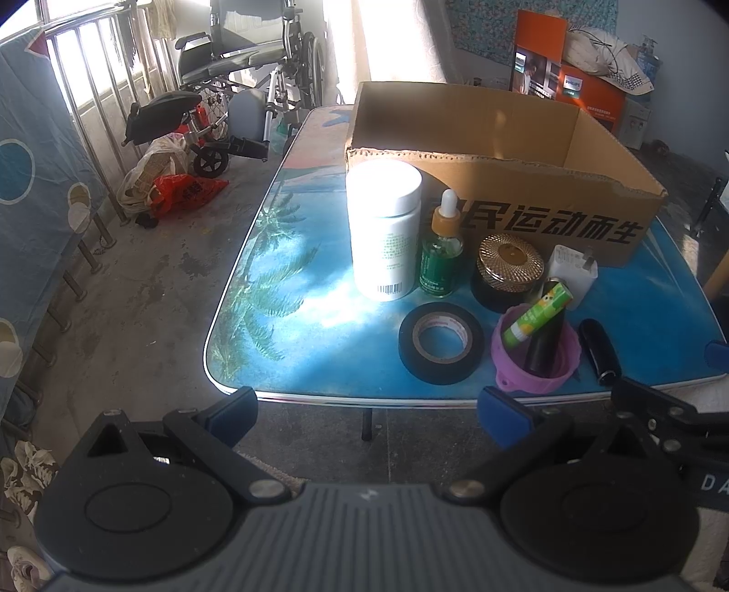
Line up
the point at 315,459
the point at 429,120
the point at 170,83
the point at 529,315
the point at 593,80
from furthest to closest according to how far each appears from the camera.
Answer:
1. the point at 170,83
2. the point at 593,80
3. the point at 315,459
4. the point at 429,120
5. the point at 529,315

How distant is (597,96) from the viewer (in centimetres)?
103.6

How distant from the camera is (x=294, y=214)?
0.380 metres

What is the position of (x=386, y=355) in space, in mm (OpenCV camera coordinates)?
(15, 35, 266)

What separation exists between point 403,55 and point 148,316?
4.204 feet

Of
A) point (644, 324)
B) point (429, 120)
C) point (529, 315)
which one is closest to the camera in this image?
point (529, 315)

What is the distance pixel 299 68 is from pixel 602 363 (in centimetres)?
155.1

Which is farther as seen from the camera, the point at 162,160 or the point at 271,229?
the point at 162,160

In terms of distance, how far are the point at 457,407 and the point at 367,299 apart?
0.122 m

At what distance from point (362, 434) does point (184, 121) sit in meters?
1.379

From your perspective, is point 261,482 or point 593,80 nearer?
point 261,482

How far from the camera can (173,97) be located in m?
0.793

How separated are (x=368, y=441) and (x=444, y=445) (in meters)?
0.166

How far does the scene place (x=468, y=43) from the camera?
1.486 m

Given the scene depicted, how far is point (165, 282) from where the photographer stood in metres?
1.002

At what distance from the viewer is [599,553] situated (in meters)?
0.035

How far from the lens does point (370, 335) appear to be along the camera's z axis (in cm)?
27.8

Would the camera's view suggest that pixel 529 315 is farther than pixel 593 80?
No

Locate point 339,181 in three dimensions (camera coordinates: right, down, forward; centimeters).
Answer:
(-3.6, -16.8, 41.9)

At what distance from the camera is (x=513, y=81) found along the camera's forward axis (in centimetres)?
136.1

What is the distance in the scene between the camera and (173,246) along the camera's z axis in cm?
111.5

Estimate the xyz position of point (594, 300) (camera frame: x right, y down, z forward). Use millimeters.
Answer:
(232, -11, 291)

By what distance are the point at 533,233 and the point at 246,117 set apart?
1.057 metres
